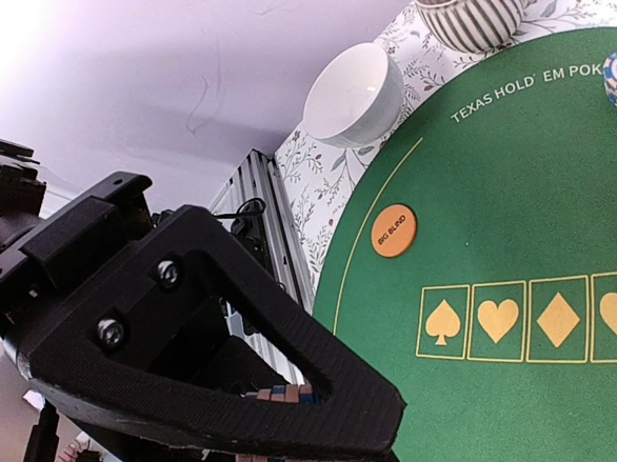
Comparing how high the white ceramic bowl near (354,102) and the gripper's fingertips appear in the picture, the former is higher.
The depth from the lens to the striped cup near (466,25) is 0.241 m.
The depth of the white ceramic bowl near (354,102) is 0.370 m.
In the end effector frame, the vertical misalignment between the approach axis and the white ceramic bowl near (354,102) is 0.077 m up.
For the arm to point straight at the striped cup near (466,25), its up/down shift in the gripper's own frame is 0.158 m up.
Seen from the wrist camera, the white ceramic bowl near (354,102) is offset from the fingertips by 0.064 m right.
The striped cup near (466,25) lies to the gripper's right.
